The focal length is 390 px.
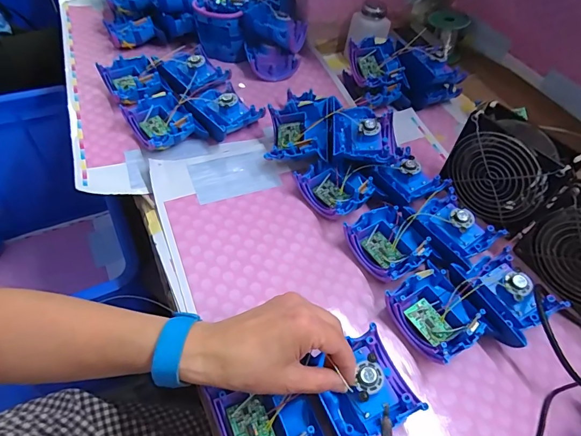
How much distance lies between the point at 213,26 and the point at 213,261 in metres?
0.395

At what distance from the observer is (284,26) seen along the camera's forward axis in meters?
0.614

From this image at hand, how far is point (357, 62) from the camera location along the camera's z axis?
0.606 metres

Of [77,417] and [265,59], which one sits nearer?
[77,417]

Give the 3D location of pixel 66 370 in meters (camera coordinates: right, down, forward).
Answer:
(-0.170, 0.116, 0.297)

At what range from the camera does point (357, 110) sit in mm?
511

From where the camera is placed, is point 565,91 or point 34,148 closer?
point 565,91

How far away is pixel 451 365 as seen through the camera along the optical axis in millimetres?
380

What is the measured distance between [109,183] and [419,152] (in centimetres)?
41.9

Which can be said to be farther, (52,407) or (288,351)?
(52,407)

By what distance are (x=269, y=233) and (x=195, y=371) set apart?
8.18 inches

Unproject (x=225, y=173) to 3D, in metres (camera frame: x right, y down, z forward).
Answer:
(-0.085, -0.058, 0.507)

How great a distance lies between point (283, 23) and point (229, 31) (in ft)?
0.287

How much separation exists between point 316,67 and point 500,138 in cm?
34.0

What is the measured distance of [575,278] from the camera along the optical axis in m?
0.413

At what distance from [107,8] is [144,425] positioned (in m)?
0.690

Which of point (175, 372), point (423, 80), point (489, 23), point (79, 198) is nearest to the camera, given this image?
point (175, 372)

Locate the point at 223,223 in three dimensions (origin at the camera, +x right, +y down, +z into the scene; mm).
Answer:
(-79, 6, 460)

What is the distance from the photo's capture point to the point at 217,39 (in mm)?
630

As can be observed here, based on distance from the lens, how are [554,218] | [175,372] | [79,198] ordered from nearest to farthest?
1. [175,372]
2. [554,218]
3. [79,198]

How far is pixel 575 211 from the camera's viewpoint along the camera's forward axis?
391 millimetres

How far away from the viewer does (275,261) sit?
434 millimetres

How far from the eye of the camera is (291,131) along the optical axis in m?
0.513
